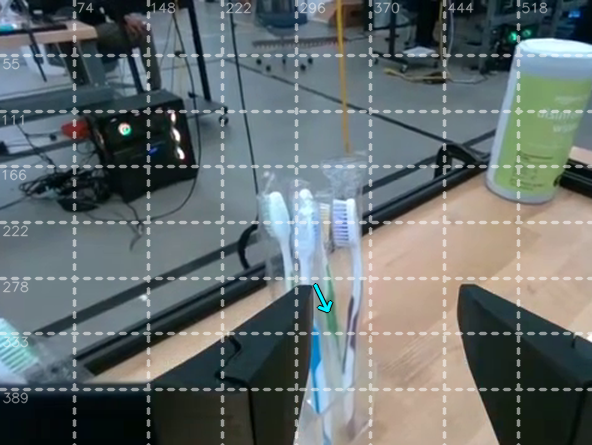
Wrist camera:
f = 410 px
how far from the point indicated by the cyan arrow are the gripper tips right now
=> 16.2 centimetres
